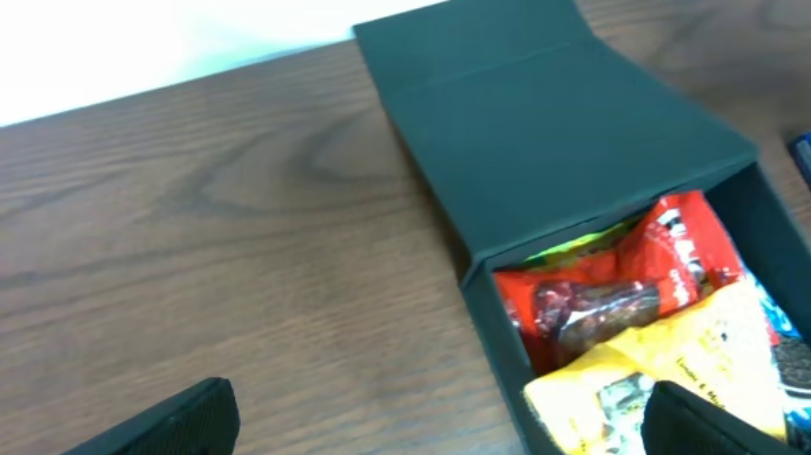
Prompt: If only the left half of the picture were blacked out, would the container at [557, 123] be mostly blacked out too?
Response: No.

Prompt: Suppose the container at [557, 123] gets nudged to the left in the picture; would it end up more centred?
Response: Yes.

Prompt: To get the red packet at [612, 280] out of the picture by the longest sideways route, do I slide it right or left?
Response: Left.

